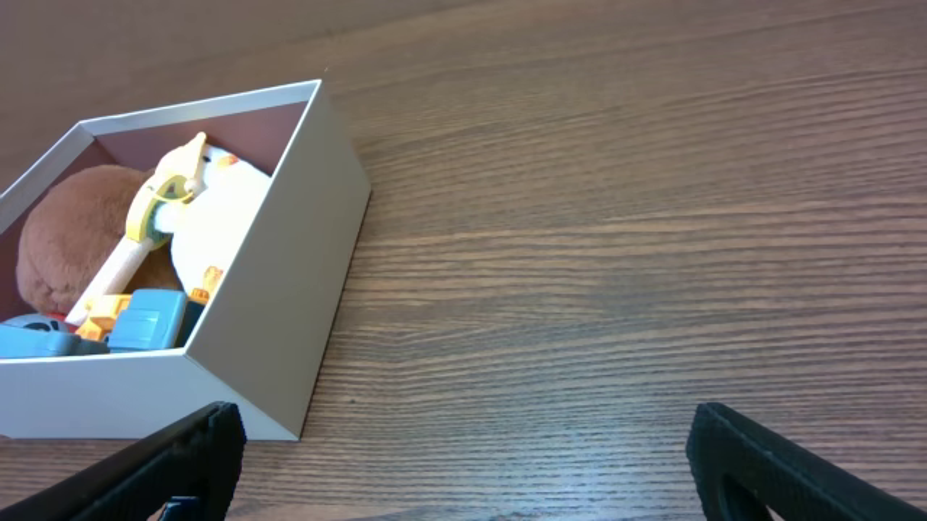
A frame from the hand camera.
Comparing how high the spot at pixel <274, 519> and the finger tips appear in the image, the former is lower.
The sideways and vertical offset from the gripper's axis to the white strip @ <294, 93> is 4.2 inches left and 1.7 inches up.
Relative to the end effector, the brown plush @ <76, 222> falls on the left.
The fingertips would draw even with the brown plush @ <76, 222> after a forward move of 7.1 inches.
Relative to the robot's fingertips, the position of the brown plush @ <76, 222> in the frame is higher.
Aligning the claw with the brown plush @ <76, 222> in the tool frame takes 8.8 inches left and 0.8 inches down.
